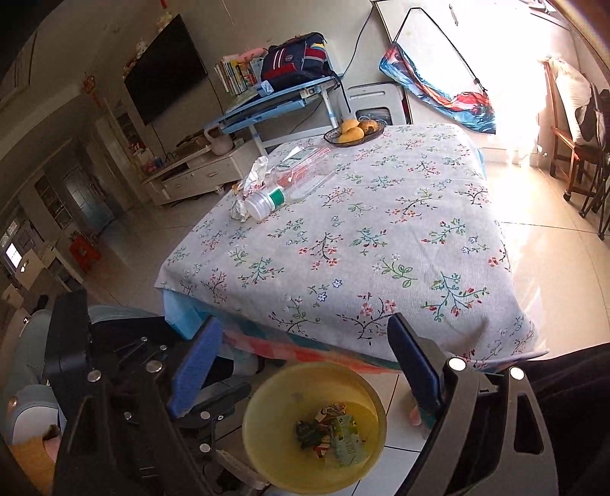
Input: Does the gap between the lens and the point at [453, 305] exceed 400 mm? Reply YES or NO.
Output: NO
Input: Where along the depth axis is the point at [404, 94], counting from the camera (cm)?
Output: 92.4
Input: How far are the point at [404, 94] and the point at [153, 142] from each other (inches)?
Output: 106.4
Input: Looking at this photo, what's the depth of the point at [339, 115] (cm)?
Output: 119.3
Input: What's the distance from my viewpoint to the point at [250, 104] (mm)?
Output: 965
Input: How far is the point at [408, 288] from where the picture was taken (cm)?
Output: 17.5
